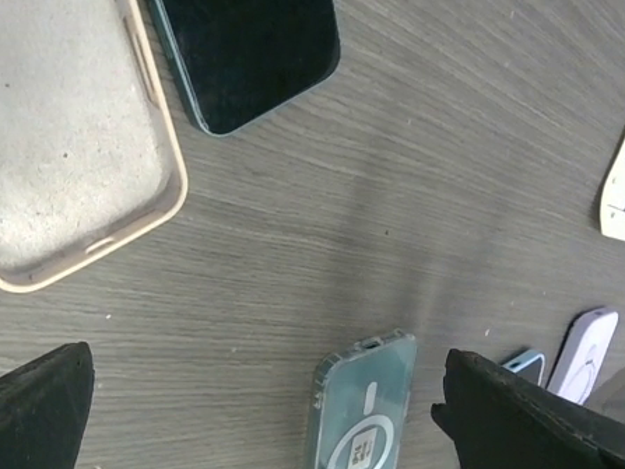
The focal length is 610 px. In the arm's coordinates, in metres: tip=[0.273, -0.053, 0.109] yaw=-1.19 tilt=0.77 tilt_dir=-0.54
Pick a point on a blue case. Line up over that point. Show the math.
Blue case: at (365, 374)
Going straight down, the gripper lands at: (111, 249)
Gap right in the image ≈ 0.137 m
Gap up in the image ≈ -0.109 m
Image right, in the arm's axes = (cos(yaw), sin(yaw)) = (cos(-1.19), sin(-1.19)) = (0.372, -0.928)
Image up, in the arm's axes = (-sin(yaw), cos(yaw)) = (0.928, 0.372)
Move = gap right × image right + gap up × image up = 0.137 × (0.372, -0.928) + (-0.109) × (0.928, 0.372) = (-0.050, -0.168) m
Target = tip + move = (0.273, -0.053) + (-0.050, -0.168) = (0.223, -0.221) m
Distance to move = √((-0.050)² + (-0.168)²) = 0.175 m
Already lined up (within 0.02 m)? 0.175 ≥ 0.02, so no
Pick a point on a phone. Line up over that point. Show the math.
Phone: at (241, 3)
Going straight down, the gripper lands at: (111, 249)
Gap right in the image ≈ 0.057 m
Gap up in the image ≈ 0.080 m
Image right, in the arm's axes = (cos(yaw), sin(yaw)) = (cos(-1.19), sin(-1.19)) = (0.372, -0.928)
Image up, in the arm's axes = (-sin(yaw), cos(yaw)) = (0.928, 0.372)
Move = gap right × image right + gap up × image up = 0.057 × (0.372, -0.928) + 0.080 × (0.928, 0.372) = (0.095, -0.023) m
Target = tip + move = (0.273, -0.053) + (0.095, -0.023) = (0.368, -0.076) m
Distance to move = √(0.095² + (-0.023)²) = 0.098 m
Already lined up (within 0.02 m)? 0.098 ≥ 0.02, so no
